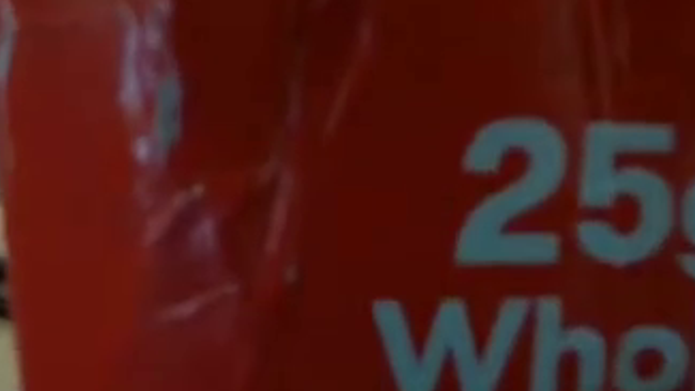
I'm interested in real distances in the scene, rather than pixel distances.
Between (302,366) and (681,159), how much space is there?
0.035 meters

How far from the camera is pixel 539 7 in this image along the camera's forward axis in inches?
2.12

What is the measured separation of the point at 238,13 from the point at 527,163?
0.083 feet

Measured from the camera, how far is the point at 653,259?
5.8cm

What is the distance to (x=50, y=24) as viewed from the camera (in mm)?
51

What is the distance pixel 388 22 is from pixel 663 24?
2.1 centimetres

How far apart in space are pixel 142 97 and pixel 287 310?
2.0 cm

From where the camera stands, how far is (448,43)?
0.176 ft

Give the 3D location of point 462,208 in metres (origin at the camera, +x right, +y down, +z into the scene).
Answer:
(0.009, 0.001, 0.055)

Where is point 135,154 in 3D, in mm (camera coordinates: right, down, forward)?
(-16, -3, 53)

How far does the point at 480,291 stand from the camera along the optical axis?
0.056m

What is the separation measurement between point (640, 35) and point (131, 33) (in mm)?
39

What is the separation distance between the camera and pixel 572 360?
2.28 inches

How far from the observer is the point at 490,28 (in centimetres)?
5.4

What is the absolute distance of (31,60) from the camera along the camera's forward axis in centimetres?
5.2

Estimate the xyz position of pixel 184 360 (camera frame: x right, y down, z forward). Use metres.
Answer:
(-0.013, 0.013, 0.055)

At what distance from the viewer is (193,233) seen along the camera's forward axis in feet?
0.176

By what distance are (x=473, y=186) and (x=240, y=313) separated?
0.83 inches
